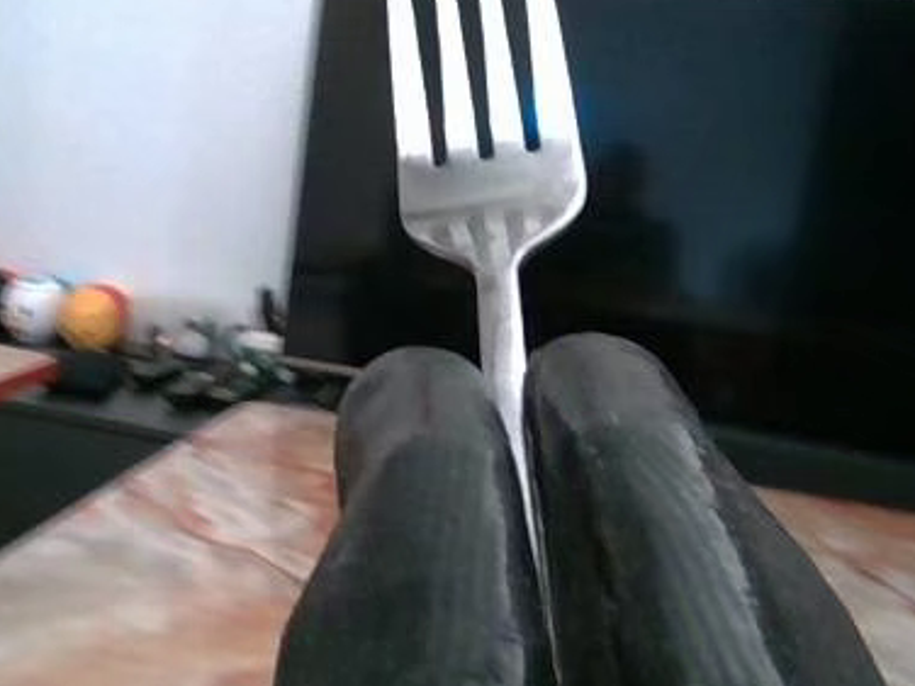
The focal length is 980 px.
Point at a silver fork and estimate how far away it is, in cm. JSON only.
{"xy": [478, 210], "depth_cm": 12.0}
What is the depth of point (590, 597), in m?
0.065
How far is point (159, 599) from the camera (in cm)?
46.8
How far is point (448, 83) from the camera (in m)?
0.136
